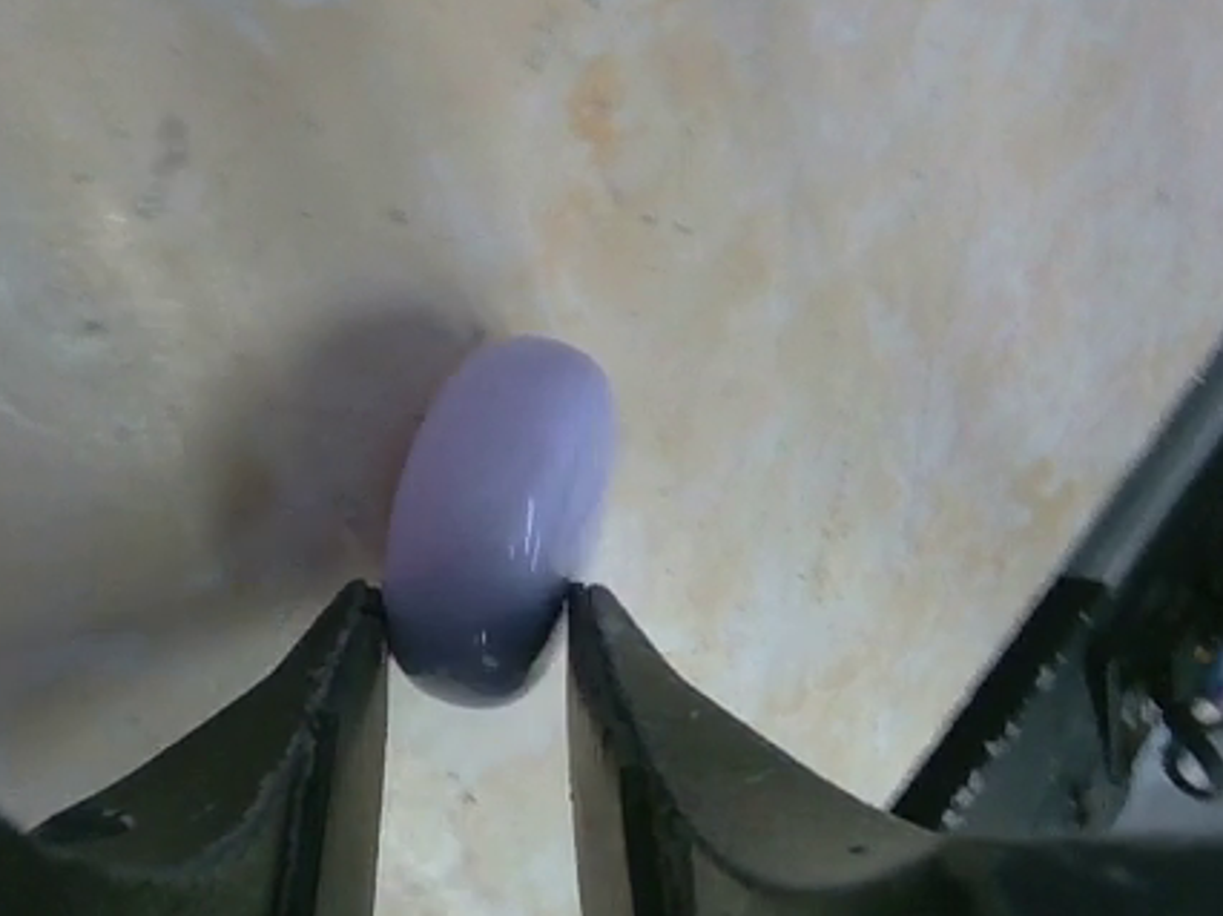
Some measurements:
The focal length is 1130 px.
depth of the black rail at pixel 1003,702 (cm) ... 35
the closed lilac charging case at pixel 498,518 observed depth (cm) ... 13
